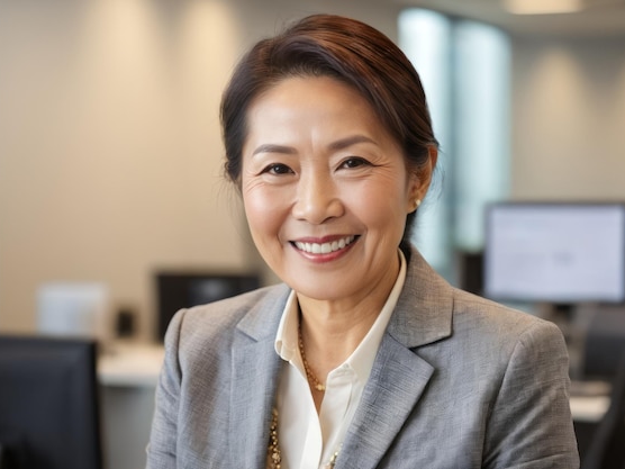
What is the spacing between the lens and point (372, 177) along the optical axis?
4.70 ft

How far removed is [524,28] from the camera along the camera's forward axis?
1069 centimetres

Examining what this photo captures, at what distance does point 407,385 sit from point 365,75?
0.40 m

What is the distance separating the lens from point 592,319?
4.50 metres

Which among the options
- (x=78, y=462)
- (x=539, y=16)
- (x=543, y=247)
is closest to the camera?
(x=78, y=462)

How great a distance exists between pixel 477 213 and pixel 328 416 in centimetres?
907

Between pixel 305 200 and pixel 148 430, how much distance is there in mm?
3573

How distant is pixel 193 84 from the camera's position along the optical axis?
657 cm

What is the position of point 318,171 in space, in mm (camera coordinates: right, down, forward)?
(8, -78, 1427)

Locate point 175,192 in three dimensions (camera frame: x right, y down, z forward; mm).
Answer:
(-770, -234, 6538)

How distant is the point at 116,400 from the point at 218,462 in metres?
3.39

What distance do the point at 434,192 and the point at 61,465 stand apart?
0.70 m

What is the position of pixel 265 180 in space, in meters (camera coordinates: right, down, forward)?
(-0.06, -0.07, 1.48)

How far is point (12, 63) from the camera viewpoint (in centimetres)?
554

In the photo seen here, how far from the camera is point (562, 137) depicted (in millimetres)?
10945

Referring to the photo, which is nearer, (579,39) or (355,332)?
(355,332)

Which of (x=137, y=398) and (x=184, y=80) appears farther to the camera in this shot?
(x=184, y=80)

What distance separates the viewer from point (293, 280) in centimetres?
151

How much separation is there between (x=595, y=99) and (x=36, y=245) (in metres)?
6.72

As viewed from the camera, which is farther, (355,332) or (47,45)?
(47,45)

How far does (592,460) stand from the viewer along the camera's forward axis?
3.45 m

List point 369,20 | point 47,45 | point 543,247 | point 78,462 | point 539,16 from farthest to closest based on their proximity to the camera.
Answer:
point 539,16
point 369,20
point 47,45
point 543,247
point 78,462

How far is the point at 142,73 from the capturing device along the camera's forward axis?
6255 mm
